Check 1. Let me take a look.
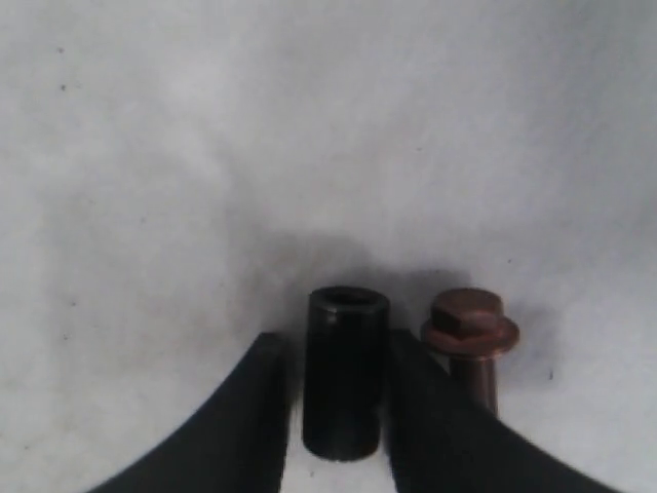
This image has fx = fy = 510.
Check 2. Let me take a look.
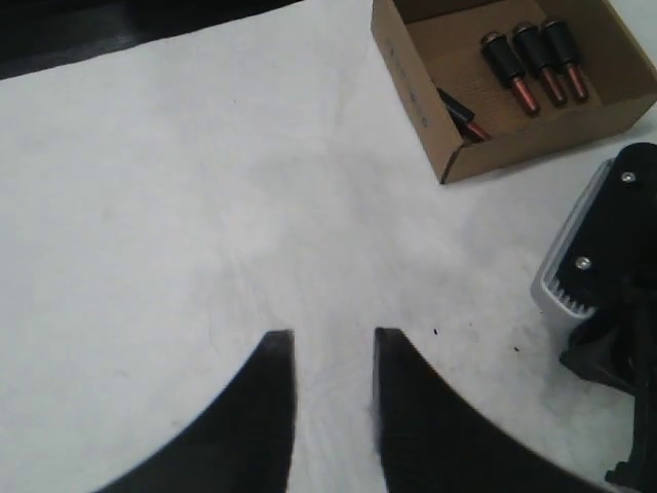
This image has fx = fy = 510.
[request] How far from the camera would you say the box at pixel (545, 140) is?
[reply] 0.34 m
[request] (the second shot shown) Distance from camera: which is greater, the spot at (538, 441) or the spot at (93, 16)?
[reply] the spot at (93, 16)
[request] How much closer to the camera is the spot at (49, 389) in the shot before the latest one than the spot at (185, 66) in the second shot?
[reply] 0.27 m
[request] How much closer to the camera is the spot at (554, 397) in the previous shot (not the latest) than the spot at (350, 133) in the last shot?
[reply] 0.25 m
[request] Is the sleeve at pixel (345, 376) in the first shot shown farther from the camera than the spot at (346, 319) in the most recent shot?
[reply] no
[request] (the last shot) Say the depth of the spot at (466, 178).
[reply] 0.36 m
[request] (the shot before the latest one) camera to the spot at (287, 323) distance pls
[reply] 0.12 m
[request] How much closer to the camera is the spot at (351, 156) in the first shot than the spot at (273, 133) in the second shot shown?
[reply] 0.25 m
